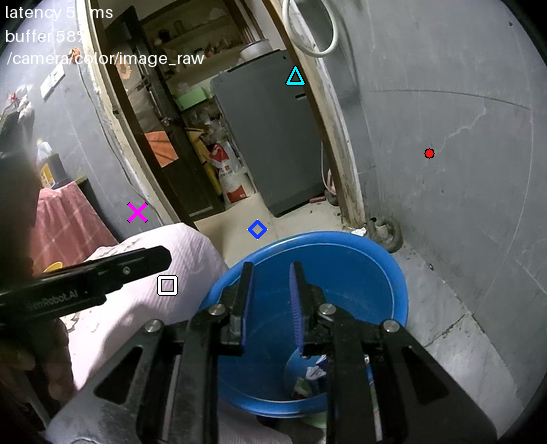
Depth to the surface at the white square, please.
23.2 cm

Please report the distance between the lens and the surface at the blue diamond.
125.0 cm

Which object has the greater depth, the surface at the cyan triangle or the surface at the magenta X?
the surface at the cyan triangle

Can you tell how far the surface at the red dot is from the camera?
41.5 cm

